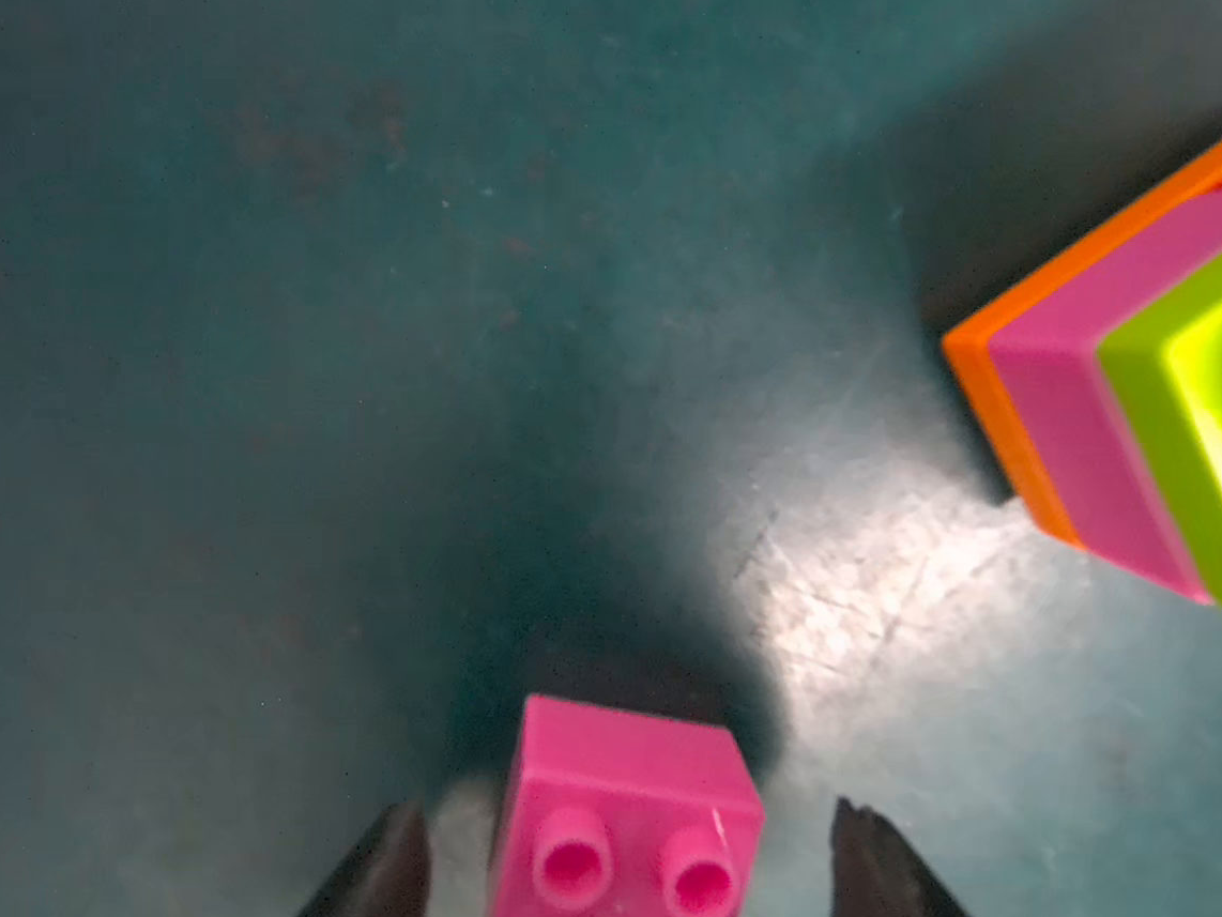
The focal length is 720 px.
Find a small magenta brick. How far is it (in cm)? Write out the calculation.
Location: (622, 884)
Edges: (496, 857), (743, 901)
Apparent size = √((743 − 496)² + (901 − 857)²) = 251 px
True size ≈ 3.0 cm
Distance from the camera = focal length × true size ÷ apparent size = 720 × 3.0 ÷ 251 = 8.6 cm
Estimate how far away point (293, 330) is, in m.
0.092
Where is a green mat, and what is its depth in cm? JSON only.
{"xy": [65, 272], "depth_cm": 8.8}
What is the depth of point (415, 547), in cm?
9.7
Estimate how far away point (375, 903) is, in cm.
7.7
